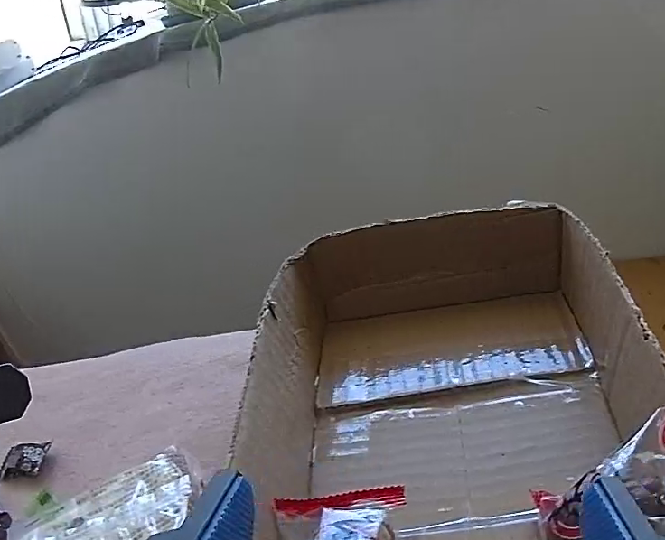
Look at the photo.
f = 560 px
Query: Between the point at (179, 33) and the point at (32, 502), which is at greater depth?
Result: The point at (179, 33) sits farther back.
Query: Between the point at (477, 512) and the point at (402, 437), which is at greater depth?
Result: The point at (402, 437) sits farther back.
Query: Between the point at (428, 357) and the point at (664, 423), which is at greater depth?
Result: The point at (428, 357) sits farther back.
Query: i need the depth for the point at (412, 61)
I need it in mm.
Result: Approximately 640 mm.
